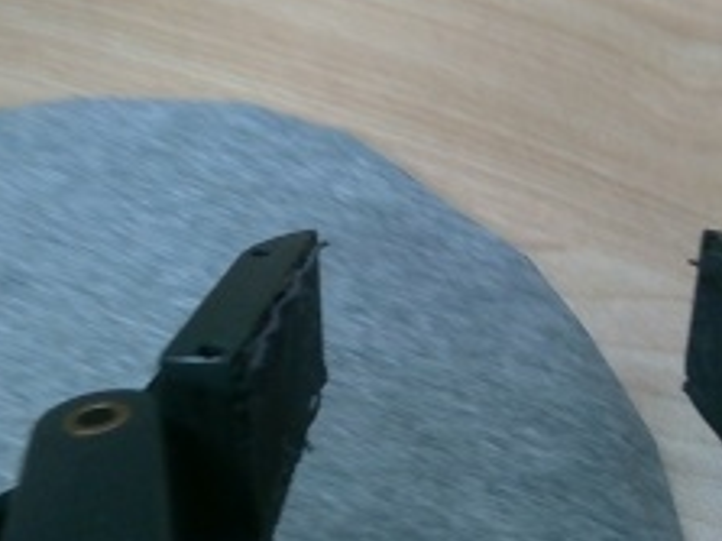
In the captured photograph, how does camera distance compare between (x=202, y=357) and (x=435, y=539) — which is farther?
(x=435, y=539)

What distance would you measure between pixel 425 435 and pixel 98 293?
0.233 ft

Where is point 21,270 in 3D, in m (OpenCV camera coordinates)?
(-0.067, 0.000, 0.151)

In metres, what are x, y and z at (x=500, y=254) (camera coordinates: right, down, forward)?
(0.028, -0.003, 0.136)

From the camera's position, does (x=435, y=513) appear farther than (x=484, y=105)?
No

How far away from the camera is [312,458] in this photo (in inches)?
5.04

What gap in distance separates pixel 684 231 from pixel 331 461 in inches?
3.28

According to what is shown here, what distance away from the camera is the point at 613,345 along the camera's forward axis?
13.1 centimetres

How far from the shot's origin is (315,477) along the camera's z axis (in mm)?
127

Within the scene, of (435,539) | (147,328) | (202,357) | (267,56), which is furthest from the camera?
(267,56)

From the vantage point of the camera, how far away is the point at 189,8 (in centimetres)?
18.1

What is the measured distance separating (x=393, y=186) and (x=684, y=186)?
0.204 feet

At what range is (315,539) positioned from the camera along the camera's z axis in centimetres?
12.4

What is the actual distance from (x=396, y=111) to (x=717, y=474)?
3.91 inches

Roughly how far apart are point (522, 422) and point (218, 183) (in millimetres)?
79

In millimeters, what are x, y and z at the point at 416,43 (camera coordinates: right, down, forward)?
(13, -54, 166)

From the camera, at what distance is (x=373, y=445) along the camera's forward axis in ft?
0.42

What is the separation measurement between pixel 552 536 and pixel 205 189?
0.10 metres

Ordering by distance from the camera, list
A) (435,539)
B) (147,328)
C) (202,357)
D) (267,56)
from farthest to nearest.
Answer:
(267,56) > (147,328) > (435,539) > (202,357)

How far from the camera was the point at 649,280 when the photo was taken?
0.14m

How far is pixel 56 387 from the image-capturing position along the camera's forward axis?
0.464 feet

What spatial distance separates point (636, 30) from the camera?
159 millimetres

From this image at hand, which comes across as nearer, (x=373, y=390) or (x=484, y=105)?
(x=373, y=390)
